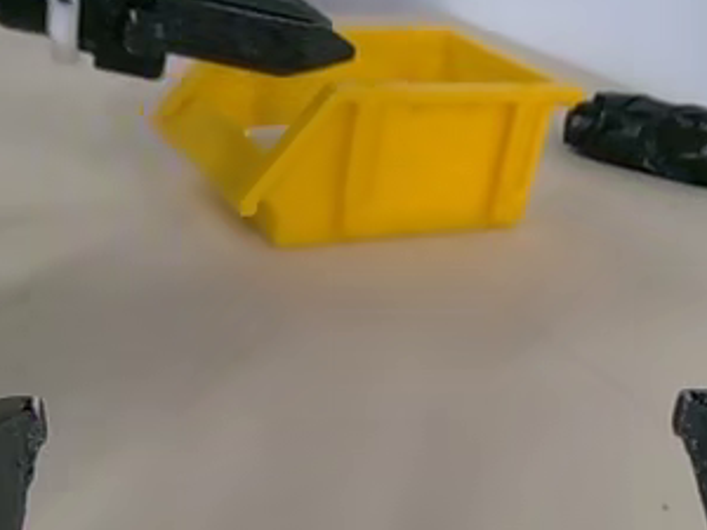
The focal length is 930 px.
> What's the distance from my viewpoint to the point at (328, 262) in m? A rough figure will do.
~0.45 meters
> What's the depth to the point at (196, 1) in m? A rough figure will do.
~0.37 meters
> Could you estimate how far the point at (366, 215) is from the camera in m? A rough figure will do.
~0.45 meters
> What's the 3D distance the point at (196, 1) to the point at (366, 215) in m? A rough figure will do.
~0.13 meters
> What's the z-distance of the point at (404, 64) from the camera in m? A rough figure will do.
~0.55 meters
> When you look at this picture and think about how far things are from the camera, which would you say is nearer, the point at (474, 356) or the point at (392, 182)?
the point at (474, 356)
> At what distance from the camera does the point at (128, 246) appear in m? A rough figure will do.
~0.43 meters
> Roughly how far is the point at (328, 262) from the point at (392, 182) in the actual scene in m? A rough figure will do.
~0.05 meters
